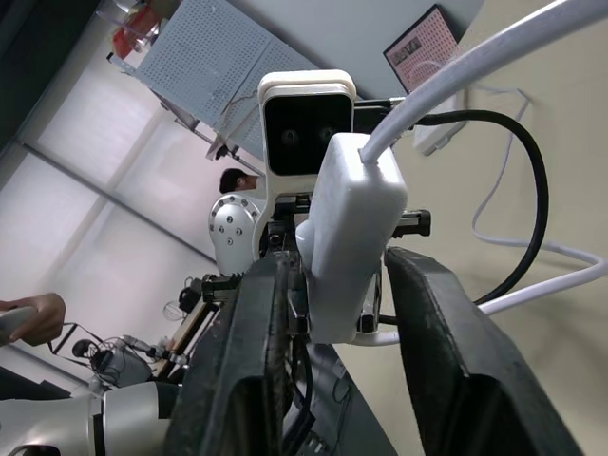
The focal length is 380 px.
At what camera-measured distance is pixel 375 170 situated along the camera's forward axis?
0.255 ft

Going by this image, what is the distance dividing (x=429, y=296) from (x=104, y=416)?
29.7 cm

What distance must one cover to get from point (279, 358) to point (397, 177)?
4.3 centimetres

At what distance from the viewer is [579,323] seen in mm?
231

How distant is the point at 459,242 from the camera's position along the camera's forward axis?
37.5cm

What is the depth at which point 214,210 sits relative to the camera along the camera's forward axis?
32.5 cm

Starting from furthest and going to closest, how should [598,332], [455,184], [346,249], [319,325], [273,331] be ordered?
1. [455,184]
2. [598,332]
3. [319,325]
4. [346,249]
5. [273,331]

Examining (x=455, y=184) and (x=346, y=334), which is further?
(x=455, y=184)

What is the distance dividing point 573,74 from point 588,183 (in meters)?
0.161

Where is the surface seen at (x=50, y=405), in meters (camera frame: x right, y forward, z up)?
(-0.188, 0.281, -0.135)

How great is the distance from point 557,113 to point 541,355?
0.800ft

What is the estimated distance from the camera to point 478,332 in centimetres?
6.3

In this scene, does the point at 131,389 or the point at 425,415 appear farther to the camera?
the point at 131,389

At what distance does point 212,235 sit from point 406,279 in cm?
25.9

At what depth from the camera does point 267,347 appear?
2.42 inches

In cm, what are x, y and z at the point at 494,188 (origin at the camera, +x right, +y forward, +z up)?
(19.7, 37.5, 4.0)

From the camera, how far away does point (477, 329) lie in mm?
63

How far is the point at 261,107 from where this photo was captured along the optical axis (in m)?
0.175

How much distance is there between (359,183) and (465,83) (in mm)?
26

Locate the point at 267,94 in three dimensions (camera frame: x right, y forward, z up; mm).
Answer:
(-15, 173, 62)

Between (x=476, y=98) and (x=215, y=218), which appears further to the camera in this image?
(x=476, y=98)

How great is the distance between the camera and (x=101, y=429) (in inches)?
10.68

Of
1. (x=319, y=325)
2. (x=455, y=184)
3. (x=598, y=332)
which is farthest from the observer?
(x=455, y=184)
